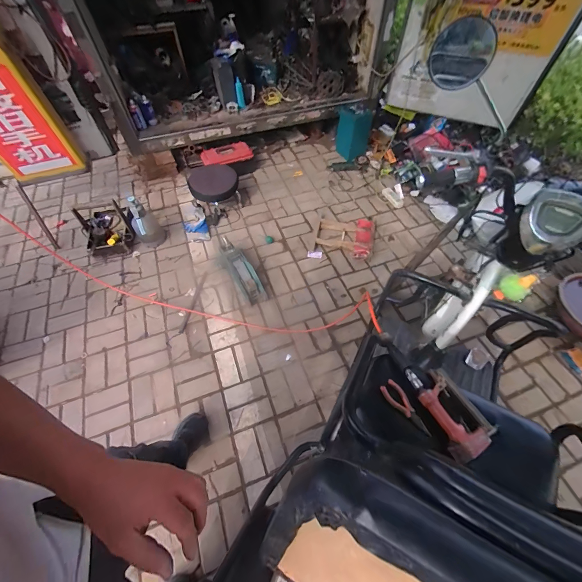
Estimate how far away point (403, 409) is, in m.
0.72
